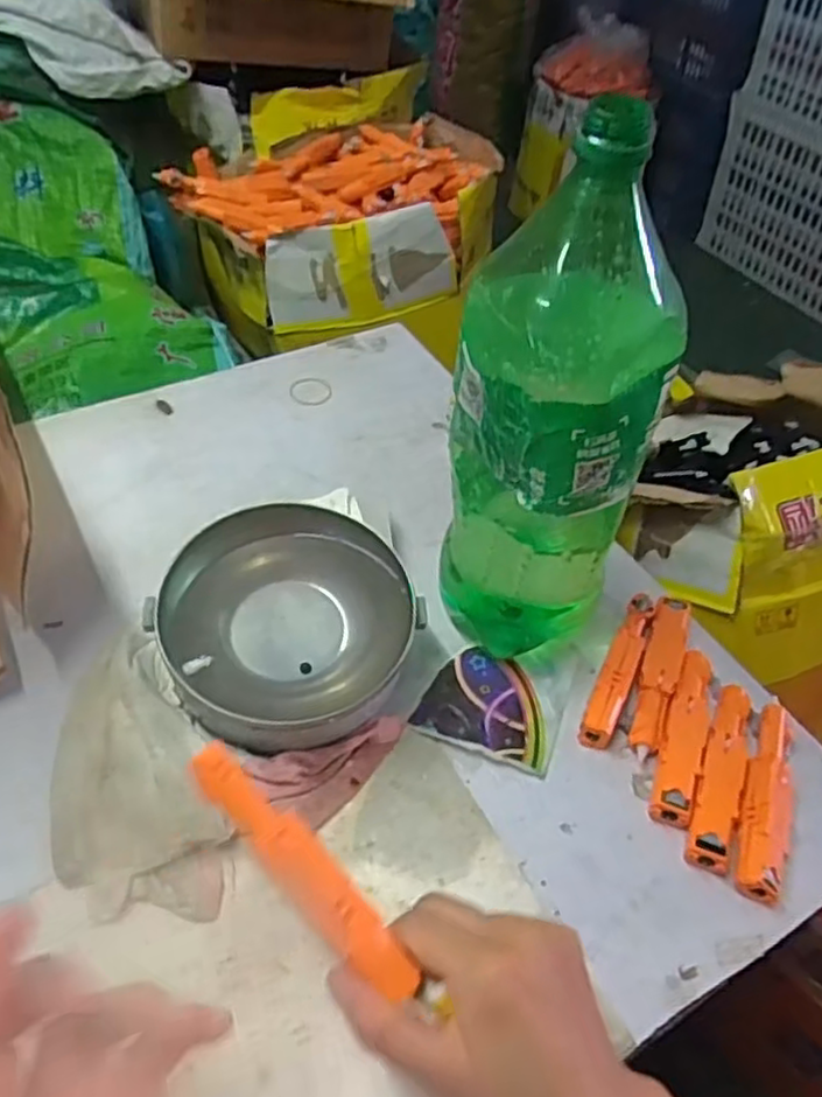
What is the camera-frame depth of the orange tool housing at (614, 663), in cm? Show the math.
Edge pixels: (648, 597), (589, 748)
True span parallel to the image plane: about 10.5 cm
Span in the image = sqrt((648 - 589)^2 + (748 - 597)^2) = 162 px
Focal length: about 790 px
Depth = focal length * true span / span in the image = 790 * 10.5 / 162 = 51.2 cm
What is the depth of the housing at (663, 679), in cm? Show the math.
Edge pixels: (677, 601), (639, 757)
True span parallel to the image plane: about 10.5 cm
Span in the image = sqrt((677 - 639)^2 + (757 - 601)^2) = 161 px
Depth = focal length * true span / span in the image = 790 * 10.5 / 161 = 51.5 cm
